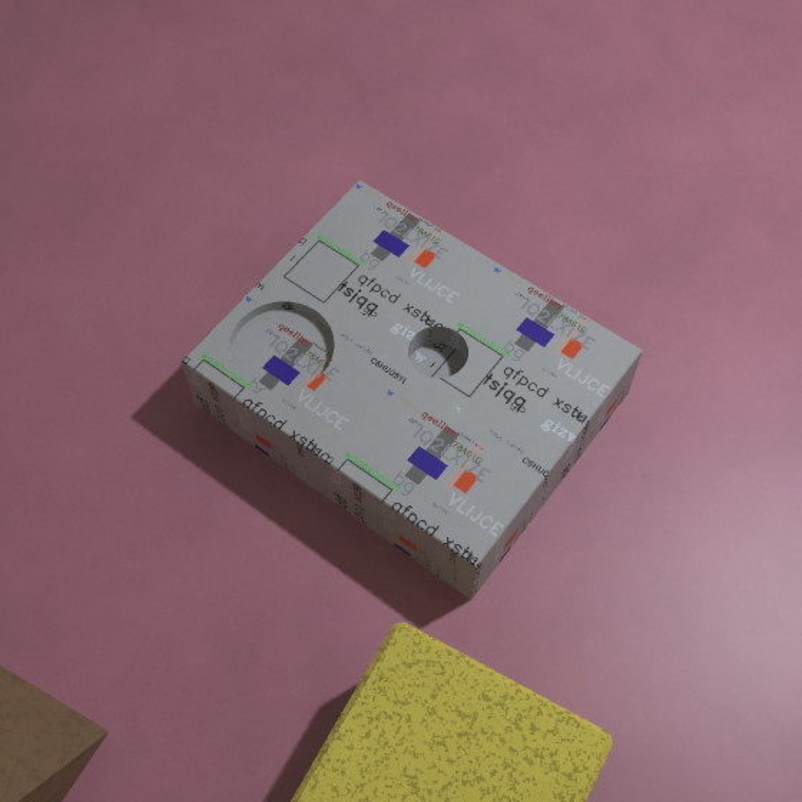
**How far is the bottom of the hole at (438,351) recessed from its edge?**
about 1 cm

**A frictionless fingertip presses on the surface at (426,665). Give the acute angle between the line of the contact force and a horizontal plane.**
about 90 degrees

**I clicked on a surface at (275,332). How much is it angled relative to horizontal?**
about 0 degrees

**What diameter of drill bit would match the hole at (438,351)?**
about 2 cm

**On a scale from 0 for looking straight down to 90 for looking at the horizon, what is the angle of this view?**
about 29 degrees

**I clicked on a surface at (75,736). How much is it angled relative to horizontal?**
about 47 degrees

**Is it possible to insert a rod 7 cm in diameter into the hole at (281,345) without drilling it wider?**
no

